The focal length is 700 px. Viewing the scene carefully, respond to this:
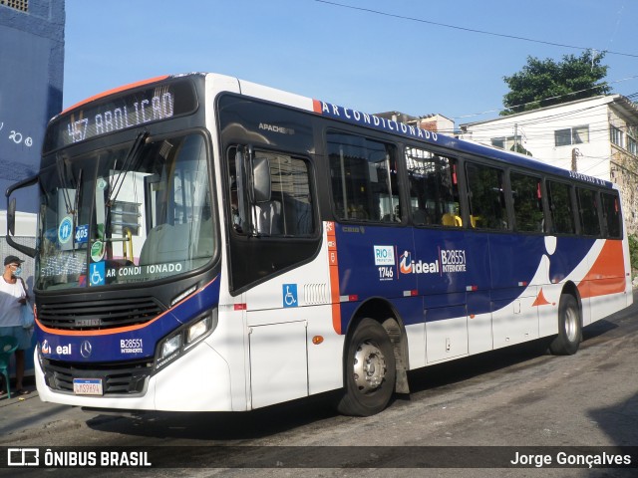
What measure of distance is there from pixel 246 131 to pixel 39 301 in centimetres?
269

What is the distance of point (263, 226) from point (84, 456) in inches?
106

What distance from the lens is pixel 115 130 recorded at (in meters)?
6.75

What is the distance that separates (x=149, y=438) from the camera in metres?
7.21

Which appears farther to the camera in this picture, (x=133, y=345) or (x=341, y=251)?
(x=341, y=251)

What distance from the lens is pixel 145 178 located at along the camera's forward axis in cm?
633

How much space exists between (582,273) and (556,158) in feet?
94.1

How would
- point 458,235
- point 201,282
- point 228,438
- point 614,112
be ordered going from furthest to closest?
point 614,112 > point 458,235 > point 228,438 > point 201,282

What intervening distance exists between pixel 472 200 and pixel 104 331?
586 cm

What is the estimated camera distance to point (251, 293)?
20.6 feet

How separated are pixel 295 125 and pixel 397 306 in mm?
2489

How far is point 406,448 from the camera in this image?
20.3ft

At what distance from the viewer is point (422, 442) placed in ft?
20.9

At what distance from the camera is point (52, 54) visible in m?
12.5

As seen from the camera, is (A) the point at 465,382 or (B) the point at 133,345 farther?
(A) the point at 465,382

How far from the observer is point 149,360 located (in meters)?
6.05

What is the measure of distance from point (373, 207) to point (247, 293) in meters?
2.41

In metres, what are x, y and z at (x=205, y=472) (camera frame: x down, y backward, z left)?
(1.88, -5.63, 0.91)

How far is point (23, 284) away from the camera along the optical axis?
10008 millimetres

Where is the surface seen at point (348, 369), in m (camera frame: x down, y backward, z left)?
(1.39, -7.43, -0.31)

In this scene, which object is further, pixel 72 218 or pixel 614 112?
pixel 614 112

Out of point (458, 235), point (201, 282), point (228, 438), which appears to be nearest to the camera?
point (201, 282)

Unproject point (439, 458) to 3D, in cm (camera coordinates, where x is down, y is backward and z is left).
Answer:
(183, -584, -100)
